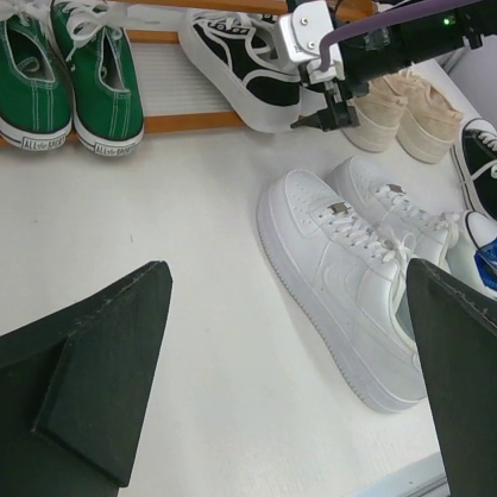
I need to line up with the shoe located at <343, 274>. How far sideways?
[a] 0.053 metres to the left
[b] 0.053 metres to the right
b
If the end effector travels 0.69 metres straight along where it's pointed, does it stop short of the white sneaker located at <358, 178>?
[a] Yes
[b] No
b
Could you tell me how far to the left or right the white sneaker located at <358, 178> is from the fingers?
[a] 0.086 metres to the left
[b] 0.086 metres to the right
b
